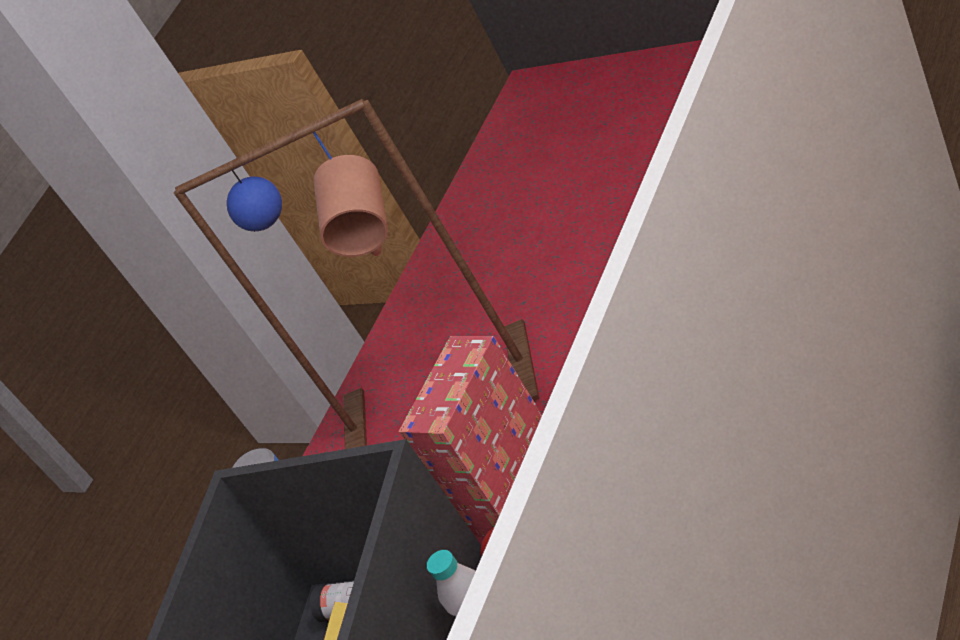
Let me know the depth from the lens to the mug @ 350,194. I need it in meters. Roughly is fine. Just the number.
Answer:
1.7
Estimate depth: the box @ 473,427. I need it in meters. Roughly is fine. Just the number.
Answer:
1.6
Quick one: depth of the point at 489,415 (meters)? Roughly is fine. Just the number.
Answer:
1.7
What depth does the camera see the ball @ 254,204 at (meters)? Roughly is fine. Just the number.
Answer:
1.7
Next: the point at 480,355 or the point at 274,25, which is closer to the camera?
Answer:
point at 480,355
